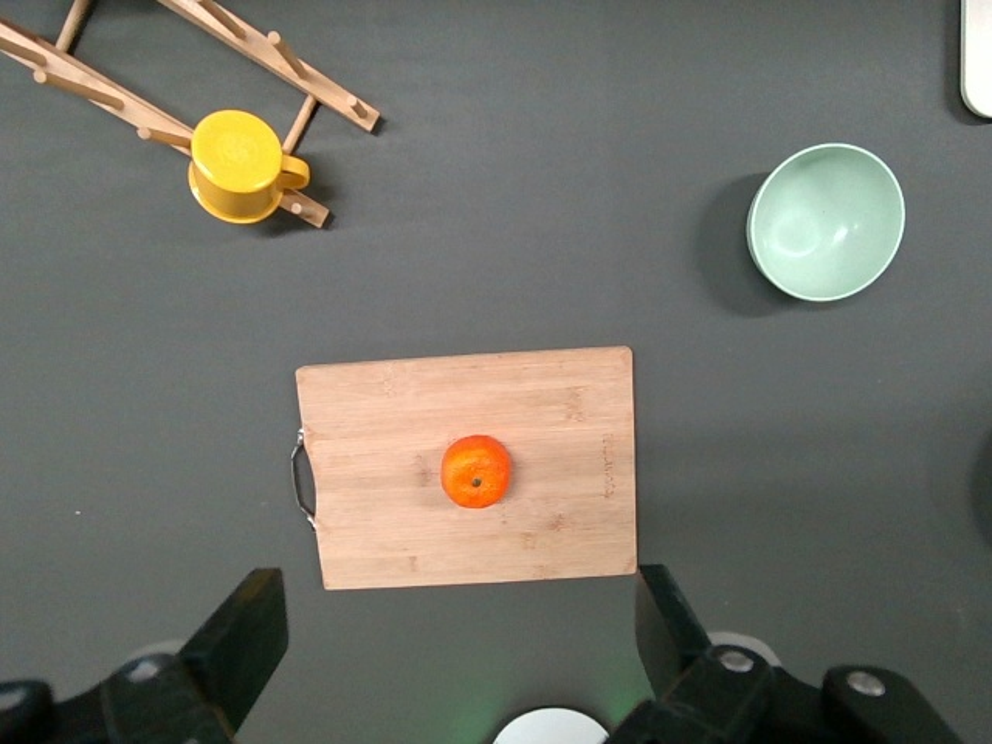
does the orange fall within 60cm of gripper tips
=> yes
